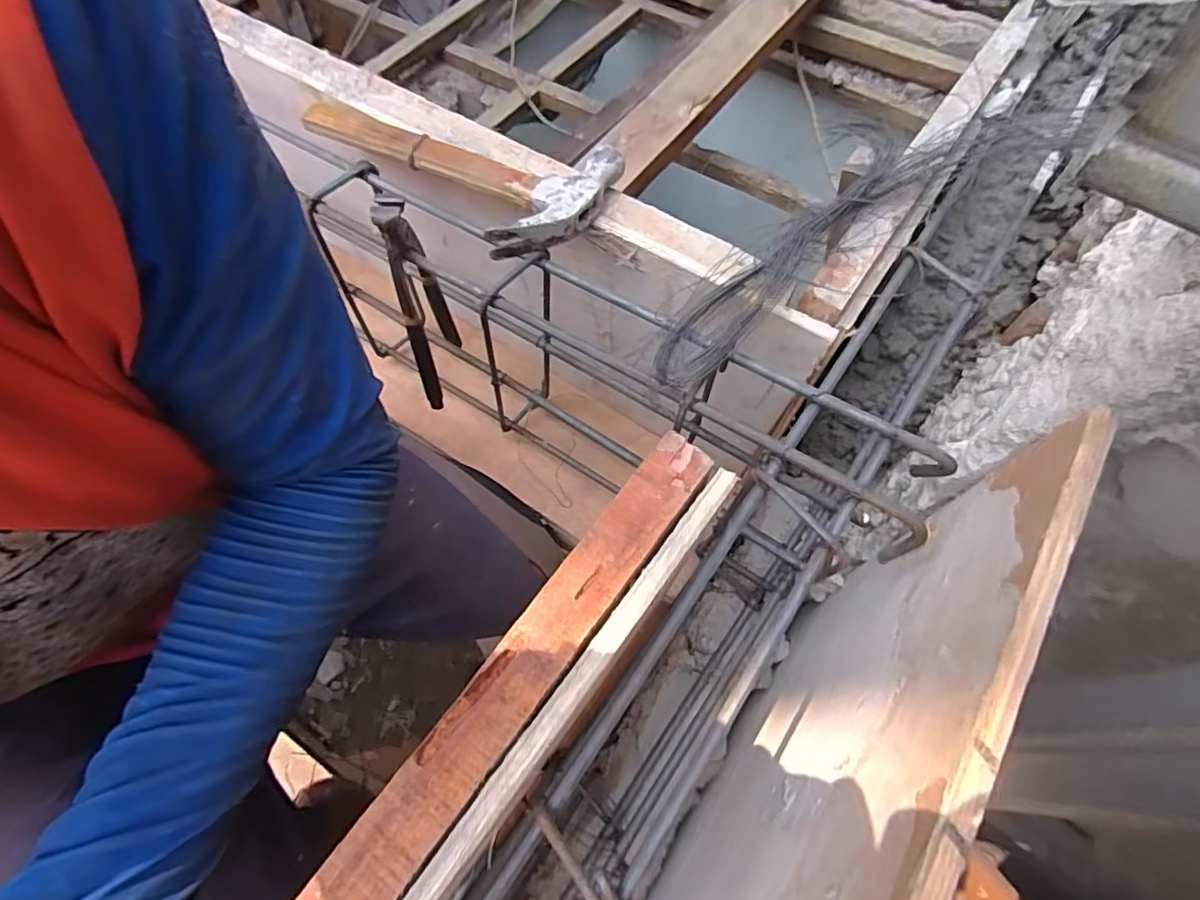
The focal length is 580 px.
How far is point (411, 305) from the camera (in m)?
0.499
